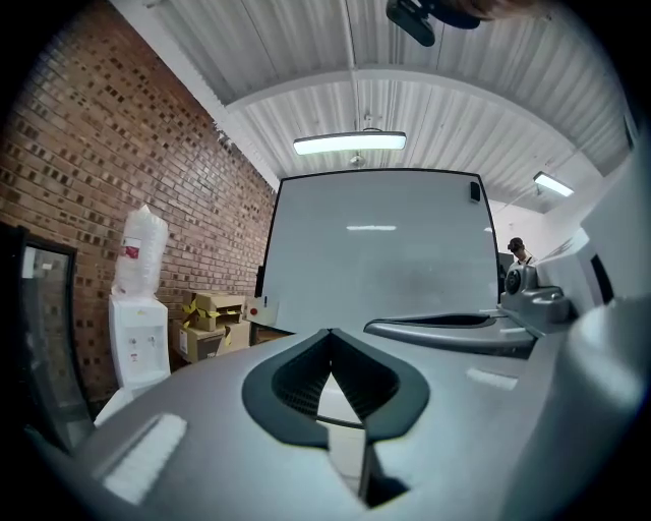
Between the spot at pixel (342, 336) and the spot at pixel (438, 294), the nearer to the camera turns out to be the spot at pixel (342, 336).
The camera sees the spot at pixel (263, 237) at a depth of 2.12 meters.
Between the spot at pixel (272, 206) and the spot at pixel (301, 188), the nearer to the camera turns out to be the spot at pixel (301, 188).
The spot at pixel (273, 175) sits 2.19 meters from the camera.
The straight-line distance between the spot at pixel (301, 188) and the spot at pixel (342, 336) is 0.90 meters.
